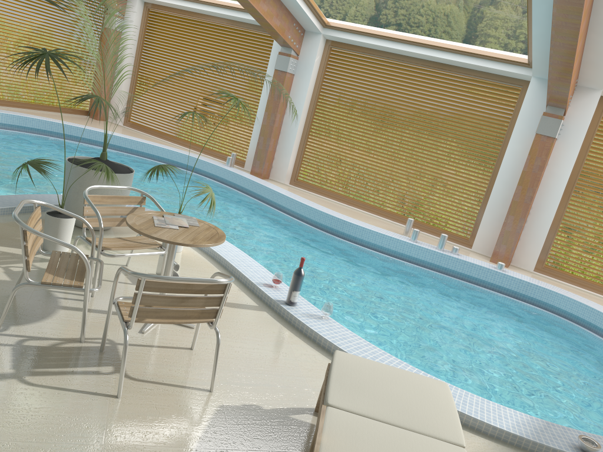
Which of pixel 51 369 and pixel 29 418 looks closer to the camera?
pixel 29 418

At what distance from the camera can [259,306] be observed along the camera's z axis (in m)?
4.54

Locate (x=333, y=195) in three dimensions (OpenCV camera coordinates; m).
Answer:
(0.64, -0.63, 10.60)

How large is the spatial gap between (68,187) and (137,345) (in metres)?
2.36

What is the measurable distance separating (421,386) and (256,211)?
639 centimetres

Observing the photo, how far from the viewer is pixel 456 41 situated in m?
16.8

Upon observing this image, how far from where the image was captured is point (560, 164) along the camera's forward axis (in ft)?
27.5

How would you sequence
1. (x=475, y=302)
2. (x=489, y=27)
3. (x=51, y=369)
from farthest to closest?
1. (x=489, y=27)
2. (x=475, y=302)
3. (x=51, y=369)

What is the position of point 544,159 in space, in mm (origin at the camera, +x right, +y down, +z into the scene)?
(3823, -1043, 8220)

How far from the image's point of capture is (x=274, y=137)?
10.6m

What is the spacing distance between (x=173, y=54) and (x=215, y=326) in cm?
1086

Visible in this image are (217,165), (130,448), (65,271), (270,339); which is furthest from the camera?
(217,165)

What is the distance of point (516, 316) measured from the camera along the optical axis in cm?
704

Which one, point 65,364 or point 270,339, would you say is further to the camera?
point 270,339

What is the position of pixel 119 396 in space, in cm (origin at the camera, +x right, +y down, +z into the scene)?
(-100, 94, 286)

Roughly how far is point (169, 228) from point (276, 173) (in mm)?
7402

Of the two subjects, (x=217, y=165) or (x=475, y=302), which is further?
(x=217, y=165)

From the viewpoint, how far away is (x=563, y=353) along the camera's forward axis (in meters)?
6.14

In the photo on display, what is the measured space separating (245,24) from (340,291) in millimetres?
7320

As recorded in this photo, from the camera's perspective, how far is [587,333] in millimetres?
7131

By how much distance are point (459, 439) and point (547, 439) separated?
1309 mm

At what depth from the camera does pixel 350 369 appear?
2.93m

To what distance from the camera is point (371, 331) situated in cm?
532
